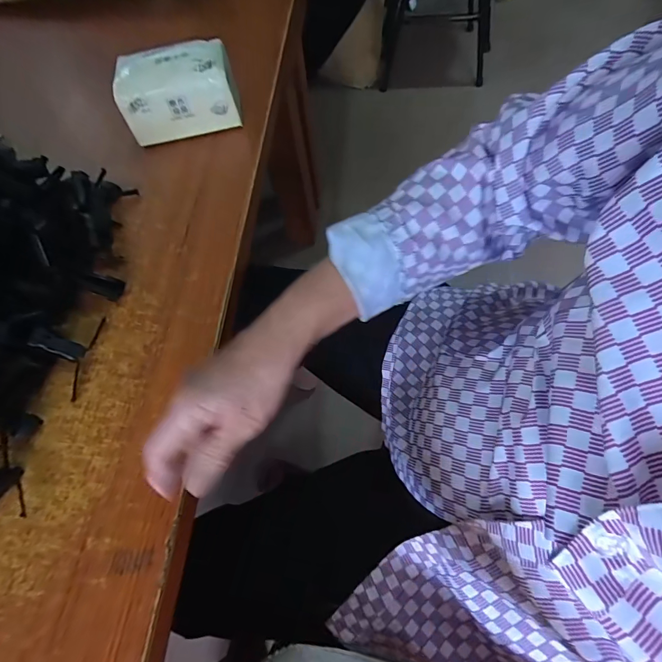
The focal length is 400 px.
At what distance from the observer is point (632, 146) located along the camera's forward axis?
0.205 metres

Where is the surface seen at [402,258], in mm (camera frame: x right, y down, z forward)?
(51, -52, 284)

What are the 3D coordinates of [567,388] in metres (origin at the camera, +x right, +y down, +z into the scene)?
(0.132, 0.032, 0.221)

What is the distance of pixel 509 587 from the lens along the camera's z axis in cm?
27.7

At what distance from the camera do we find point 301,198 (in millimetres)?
1130

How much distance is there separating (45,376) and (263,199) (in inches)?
30.53

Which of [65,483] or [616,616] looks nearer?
[616,616]

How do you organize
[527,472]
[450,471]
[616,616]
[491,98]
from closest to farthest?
[616,616]
[527,472]
[450,471]
[491,98]

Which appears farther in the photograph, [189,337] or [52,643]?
[189,337]

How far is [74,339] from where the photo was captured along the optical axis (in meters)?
0.387

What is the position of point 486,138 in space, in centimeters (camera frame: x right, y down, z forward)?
(10.9, -13.5, 27.9)

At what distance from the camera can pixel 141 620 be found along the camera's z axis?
275 millimetres

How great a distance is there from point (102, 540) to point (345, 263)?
277mm

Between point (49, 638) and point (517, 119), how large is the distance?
46.9 cm

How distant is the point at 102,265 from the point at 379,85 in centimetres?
135.0

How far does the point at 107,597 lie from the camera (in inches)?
11.11

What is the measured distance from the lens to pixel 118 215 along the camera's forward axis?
455 millimetres

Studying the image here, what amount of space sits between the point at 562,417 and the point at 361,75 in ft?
5.630

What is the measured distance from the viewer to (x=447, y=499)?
0.297 metres

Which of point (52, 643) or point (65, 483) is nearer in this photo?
point (52, 643)

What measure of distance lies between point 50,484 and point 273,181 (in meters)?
0.879

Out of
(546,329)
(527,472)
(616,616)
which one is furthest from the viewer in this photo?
(546,329)

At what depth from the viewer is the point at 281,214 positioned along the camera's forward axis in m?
1.092
